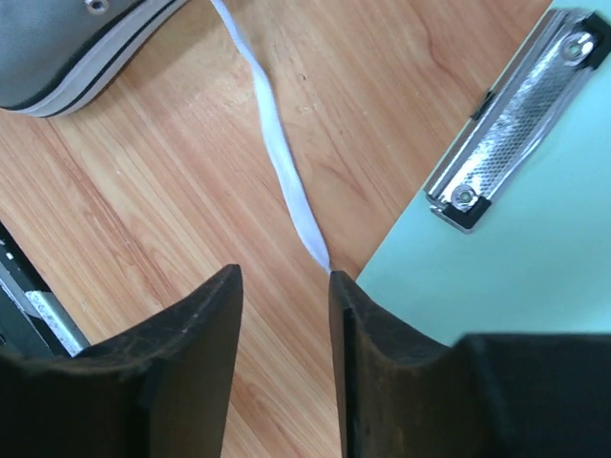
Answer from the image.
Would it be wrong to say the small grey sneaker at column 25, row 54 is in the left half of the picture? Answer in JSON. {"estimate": "no"}
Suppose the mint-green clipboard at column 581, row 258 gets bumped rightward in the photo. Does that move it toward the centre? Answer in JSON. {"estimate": "no"}
